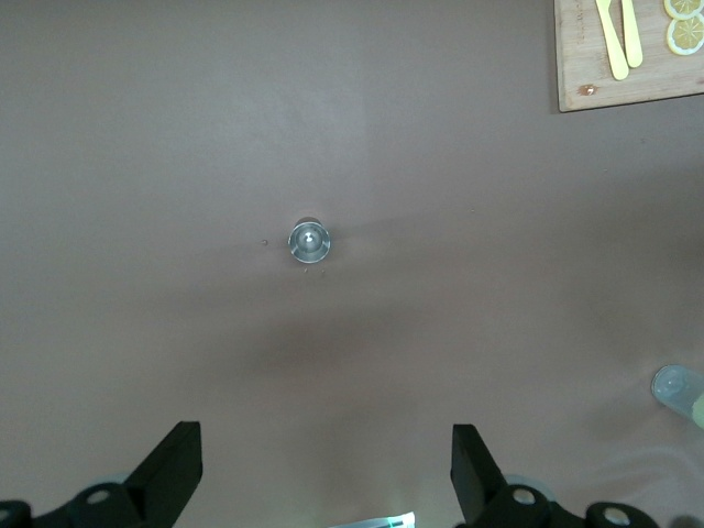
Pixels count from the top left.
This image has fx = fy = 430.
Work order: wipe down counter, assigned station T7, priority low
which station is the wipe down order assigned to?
It's assigned to station T7.
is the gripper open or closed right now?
Open, fingers apart
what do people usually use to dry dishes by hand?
A dish towel
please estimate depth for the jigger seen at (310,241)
Approx. 60.0 cm
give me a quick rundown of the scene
A mostly bare, greyish-beige surface has a small shiny round item near the middle and a clear container at the right edge. A wooden board with pale yellow utensils and citrus slices sits in the top right corner. Two black gripper fingers come in from the bottom, with a bright pale item partly visible between them.
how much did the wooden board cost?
I can't tell the board's price from a photo.
